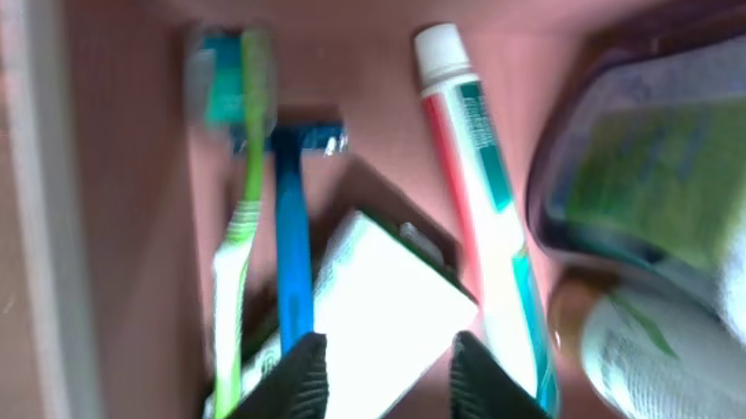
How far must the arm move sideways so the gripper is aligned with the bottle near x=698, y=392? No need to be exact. Best guess: 3 in to the right.
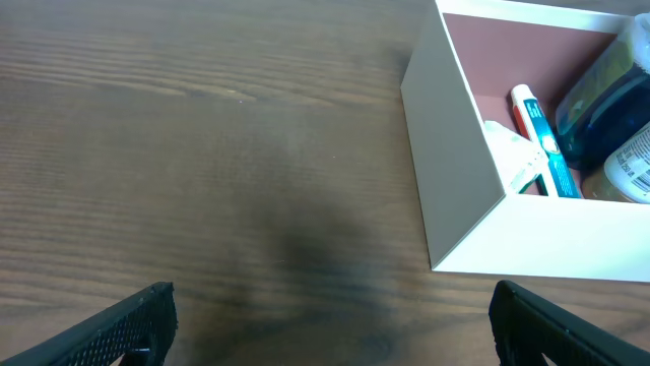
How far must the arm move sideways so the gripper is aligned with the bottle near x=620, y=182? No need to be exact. Best guess: 8 in to the right.
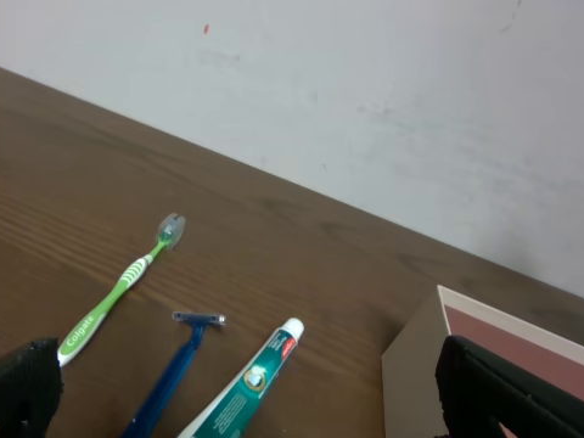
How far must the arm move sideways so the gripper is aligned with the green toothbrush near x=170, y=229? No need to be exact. Best guess: 3 in to the left.
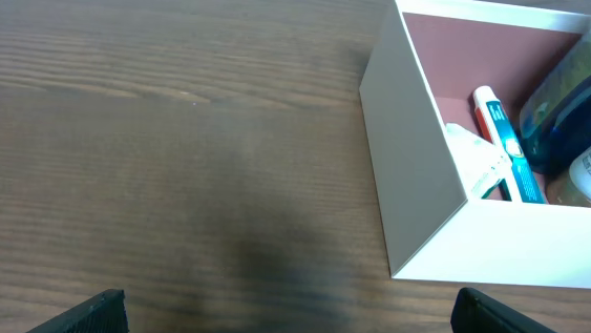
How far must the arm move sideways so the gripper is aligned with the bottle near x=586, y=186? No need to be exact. Best guess: 8 in to the right.
